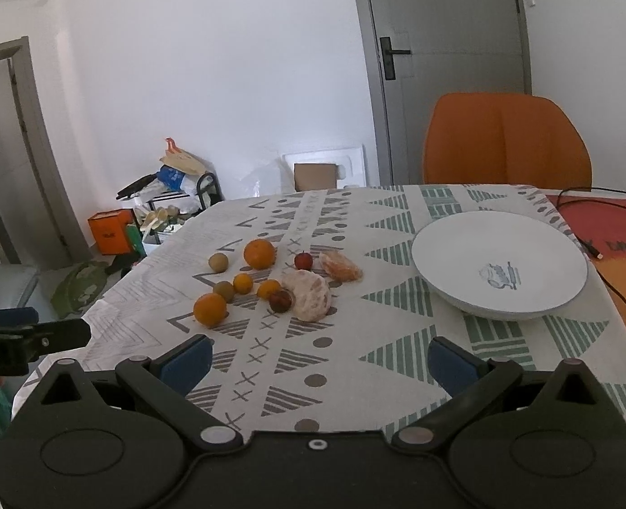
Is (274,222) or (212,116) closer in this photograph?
(274,222)

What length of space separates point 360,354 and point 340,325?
45 millimetres

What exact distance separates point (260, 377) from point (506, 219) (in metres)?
0.350

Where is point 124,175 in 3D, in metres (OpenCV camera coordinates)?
(-1.404, -0.593, 2.184)

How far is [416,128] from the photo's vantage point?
64.27 inches

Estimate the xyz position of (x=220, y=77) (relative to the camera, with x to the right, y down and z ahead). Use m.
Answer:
(-0.537, -1.024, 1.704)

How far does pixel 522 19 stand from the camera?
1.151 m

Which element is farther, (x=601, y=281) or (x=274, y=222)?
(x=274, y=222)

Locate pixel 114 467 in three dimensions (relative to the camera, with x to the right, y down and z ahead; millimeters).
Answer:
(-34, 36, 41)

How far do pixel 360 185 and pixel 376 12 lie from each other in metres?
0.965

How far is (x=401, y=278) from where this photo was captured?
0.375 m

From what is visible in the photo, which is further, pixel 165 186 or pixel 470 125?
pixel 165 186

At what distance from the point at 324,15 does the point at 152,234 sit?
1580 mm

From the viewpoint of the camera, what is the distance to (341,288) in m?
0.384

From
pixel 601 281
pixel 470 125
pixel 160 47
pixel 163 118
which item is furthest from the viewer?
pixel 163 118

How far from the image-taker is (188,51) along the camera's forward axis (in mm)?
1646

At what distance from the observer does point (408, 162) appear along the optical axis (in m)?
1.734

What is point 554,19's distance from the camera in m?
0.883

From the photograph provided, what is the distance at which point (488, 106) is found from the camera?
74.1 centimetres

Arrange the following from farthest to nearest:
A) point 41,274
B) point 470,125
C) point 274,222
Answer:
point 41,274
point 470,125
point 274,222

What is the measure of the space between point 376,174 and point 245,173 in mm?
787

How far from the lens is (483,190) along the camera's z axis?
0.552m

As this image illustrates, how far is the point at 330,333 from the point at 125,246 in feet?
8.146
